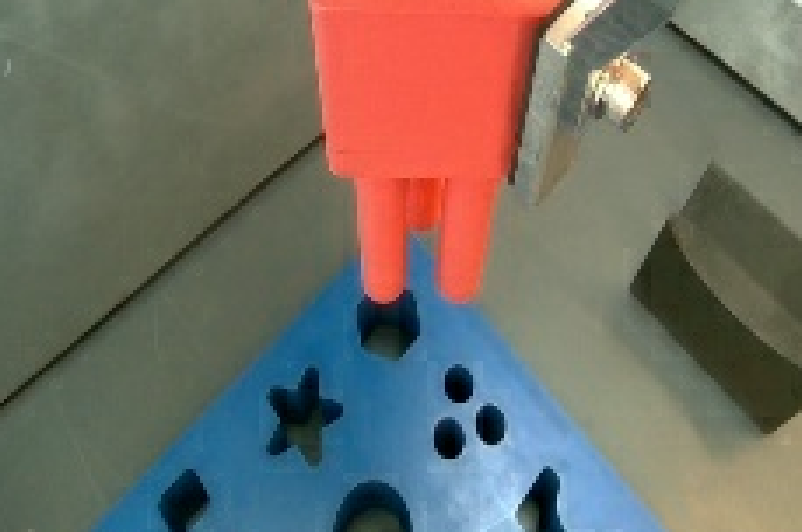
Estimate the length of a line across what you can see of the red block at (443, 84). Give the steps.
Physical size ≈ 4.8 cm
Opposite edges: (319, 99), (521, 76)
Apparent size = √((521 - 319)² + (99 - 76)²) = 203 px
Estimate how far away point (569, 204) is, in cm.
46.9
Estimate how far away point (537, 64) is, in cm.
11.7
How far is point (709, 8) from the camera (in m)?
0.590
